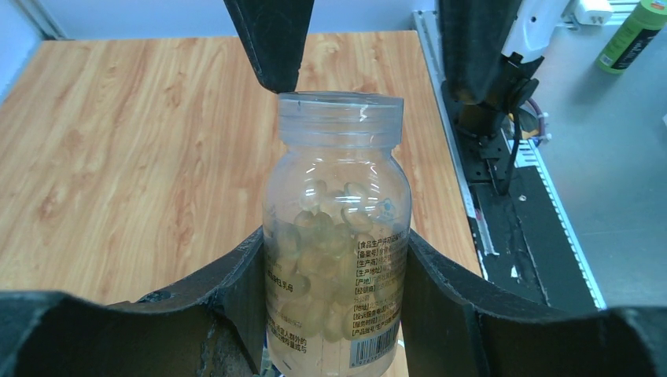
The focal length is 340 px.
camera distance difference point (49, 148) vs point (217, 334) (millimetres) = 429
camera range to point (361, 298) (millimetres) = 102
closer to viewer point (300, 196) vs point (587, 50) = point (300, 196)
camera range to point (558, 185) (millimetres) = 465
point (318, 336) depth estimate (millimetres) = 104
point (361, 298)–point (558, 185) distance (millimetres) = 469
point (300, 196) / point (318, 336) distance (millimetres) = 44
